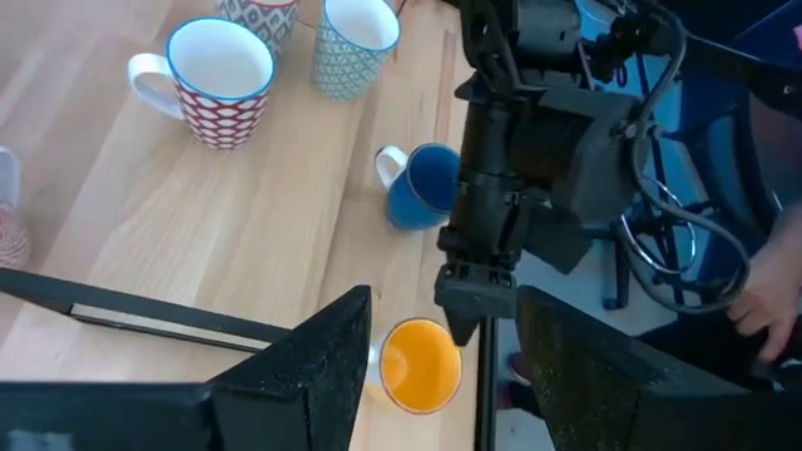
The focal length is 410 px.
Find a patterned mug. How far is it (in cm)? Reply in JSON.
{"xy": [273, 26], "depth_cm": 41.3}
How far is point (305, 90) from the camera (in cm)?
50.4
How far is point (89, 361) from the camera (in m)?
0.361
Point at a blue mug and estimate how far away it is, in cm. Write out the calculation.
Location: (419, 182)
Endpoints: (417, 149), (417, 229)
Size in the image = 229 - 149 = 80 px
Real size ≈ 10.0 cm
Distance from the camera = focal length × real size / size in the image = 410 × 10.0 / 80 = 51.2 cm
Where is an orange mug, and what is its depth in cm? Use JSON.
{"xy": [407, 346], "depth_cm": 40.4}
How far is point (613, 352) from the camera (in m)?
0.068
